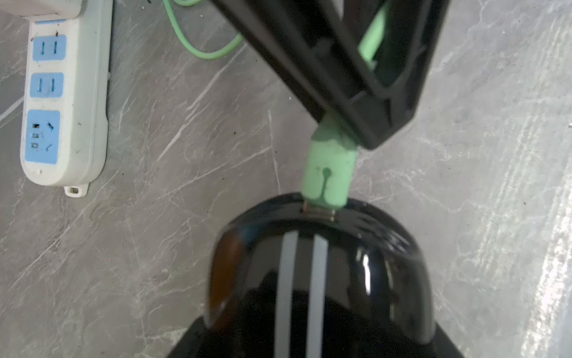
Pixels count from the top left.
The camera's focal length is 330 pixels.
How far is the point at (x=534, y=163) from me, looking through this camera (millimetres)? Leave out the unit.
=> 146
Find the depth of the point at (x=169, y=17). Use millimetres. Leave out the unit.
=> 227
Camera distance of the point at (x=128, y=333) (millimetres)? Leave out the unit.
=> 256
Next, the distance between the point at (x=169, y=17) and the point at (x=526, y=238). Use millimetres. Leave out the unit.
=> 246
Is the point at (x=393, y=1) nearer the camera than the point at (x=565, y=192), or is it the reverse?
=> point at (x=393, y=1)
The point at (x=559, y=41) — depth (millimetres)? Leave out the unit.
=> 138
